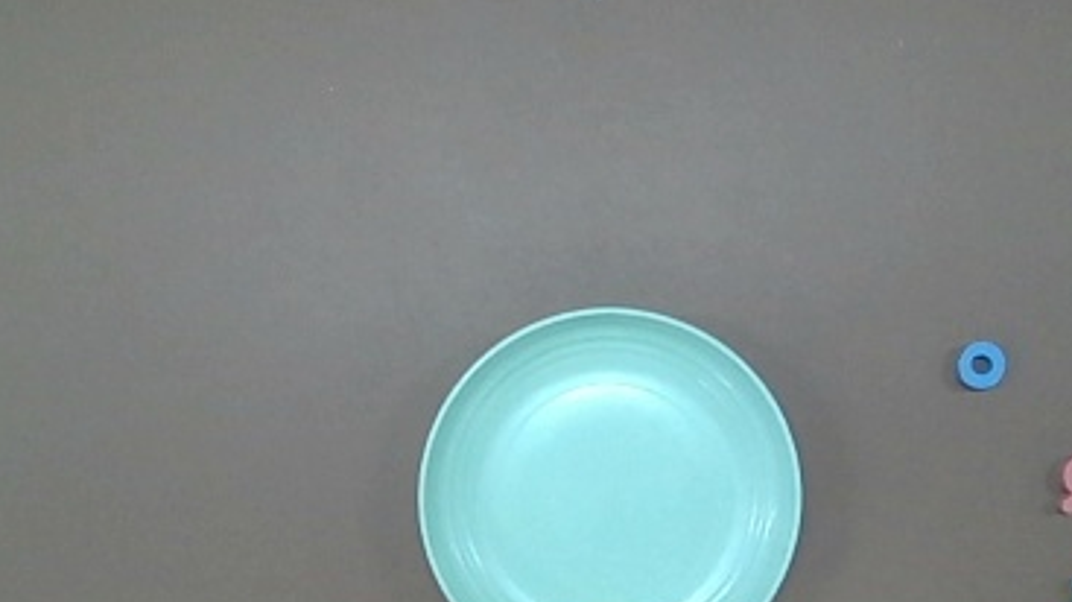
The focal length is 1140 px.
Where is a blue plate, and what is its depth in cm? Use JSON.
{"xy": [611, 495], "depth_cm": 60.3}
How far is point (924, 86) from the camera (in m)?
0.593
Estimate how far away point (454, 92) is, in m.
0.598
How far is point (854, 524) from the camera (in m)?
0.609
